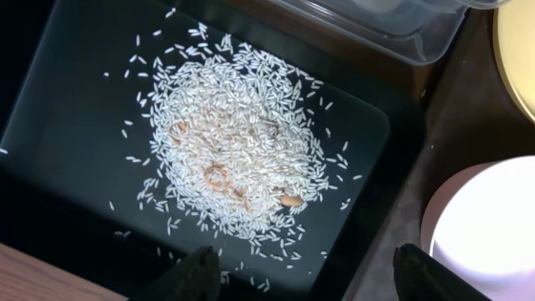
I need the approach-axis distance from the fingertips to the black tray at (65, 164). [inches] Round it. Digits only.
Answer: 5
What's the sideways correction so the jaws line up with the black tray in inches? Round it.
Answer: 7 to the left
